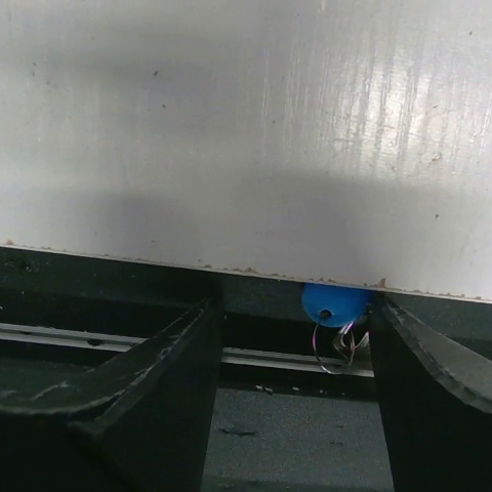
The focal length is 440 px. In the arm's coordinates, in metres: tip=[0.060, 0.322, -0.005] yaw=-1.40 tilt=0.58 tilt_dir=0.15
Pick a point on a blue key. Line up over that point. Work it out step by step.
Blue key: at (335, 303)
Spot straight below the gripper: (296, 302)
Offset right in the image: about 0.011 m
Offset up in the image: about 0.006 m
Image right, in the arm's axes = (cos(yaw), sin(yaw)) = (cos(-1.40), sin(-1.40)) = (0.170, -0.985)
Image up, in the arm's axes = (-sin(yaw), cos(yaw)) = (0.985, 0.170)
Move = offset right * image right + offset up * image up = 0.011 * (0.170, -0.985) + 0.006 * (0.985, 0.170) = (0.008, -0.010) m
Target = tip + move = (0.060, 0.322) + (0.008, -0.010) = (0.068, 0.312) m
Distance to move = sqrt(0.008^2 + (-0.010)^2) = 0.013 m
Lined up before moving (within 0.02 m)? 0.013 < 0.02, so yes
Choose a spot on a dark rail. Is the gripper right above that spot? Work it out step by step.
Dark rail: at (70, 297)
Spot straight below the gripper: (296, 302)
Offset right in the image: about -0.076 m
Offset up in the image: about 0.003 m
Image right, in the arm's axes = (cos(yaw), sin(yaw)) = (cos(-1.40), sin(-1.40)) = (0.170, -0.985)
Image up, in the arm's axes = (-sin(yaw), cos(yaw)) = (0.985, 0.170)
Move = offset right * image right + offset up * image up = -0.076 * (0.170, -0.985) + 0.003 * (0.985, 0.170) = (-0.010, 0.075) m
Target = tip + move = (0.060, 0.322) + (-0.010, 0.075) = (0.050, 0.397) m
Distance to move = sqrt((-0.010)^2 + 0.075^2) = 0.076 m
Lined up (within 0.02 m)? 0.076 >= 0.02, so no
